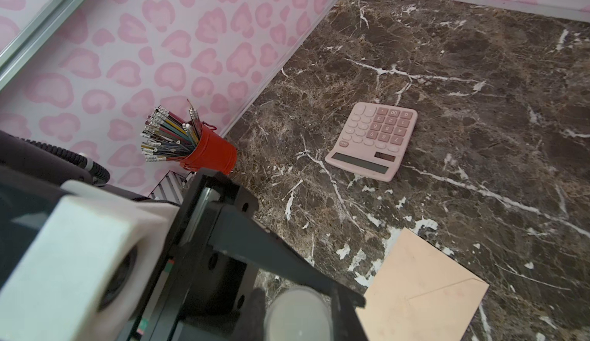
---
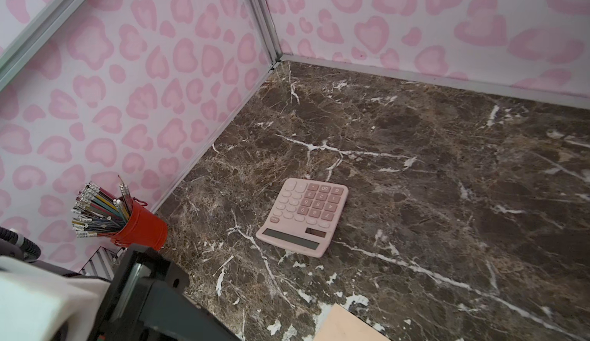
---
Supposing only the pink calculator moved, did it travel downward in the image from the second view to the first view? no
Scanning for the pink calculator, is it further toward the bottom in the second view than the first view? yes
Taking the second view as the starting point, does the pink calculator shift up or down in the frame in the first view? up
